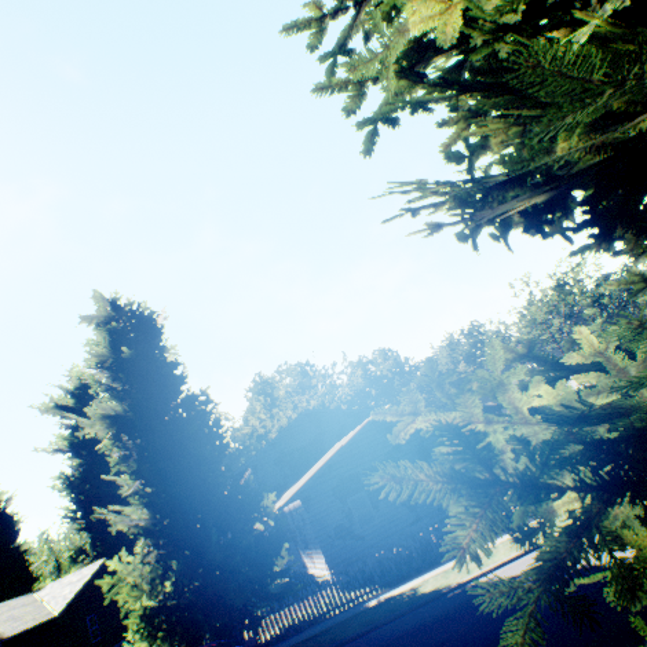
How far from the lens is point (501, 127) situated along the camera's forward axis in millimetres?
2887

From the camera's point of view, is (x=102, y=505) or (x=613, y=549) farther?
(x=102, y=505)

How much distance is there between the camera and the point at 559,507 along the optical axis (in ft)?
6.65

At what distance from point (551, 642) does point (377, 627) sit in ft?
20.7

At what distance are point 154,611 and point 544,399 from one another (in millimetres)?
16655

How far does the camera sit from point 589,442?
1.79 meters

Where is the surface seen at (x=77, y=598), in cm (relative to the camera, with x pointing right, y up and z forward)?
(-1603, -1801, 2759)

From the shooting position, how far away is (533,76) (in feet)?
4.42

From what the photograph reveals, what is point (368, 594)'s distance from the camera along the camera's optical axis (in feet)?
52.1

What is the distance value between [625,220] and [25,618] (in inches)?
1313

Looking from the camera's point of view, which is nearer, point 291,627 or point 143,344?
point 291,627

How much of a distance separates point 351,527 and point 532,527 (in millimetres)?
20156

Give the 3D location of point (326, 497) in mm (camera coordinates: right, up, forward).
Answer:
(161, -8401, 20462)

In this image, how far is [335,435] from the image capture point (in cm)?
3237

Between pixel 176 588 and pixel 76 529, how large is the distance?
3020 centimetres

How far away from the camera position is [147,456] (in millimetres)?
16899

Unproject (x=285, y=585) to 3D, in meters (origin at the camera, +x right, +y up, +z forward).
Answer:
(-2.49, -17.28, 27.66)

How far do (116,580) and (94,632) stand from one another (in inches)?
1052

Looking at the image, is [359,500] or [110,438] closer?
[110,438]

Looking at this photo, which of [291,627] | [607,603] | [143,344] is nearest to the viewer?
[607,603]

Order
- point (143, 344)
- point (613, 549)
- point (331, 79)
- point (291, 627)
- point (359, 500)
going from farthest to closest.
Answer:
point (359, 500), point (143, 344), point (291, 627), point (331, 79), point (613, 549)

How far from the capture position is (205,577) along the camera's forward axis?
14886 mm

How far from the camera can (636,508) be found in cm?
208
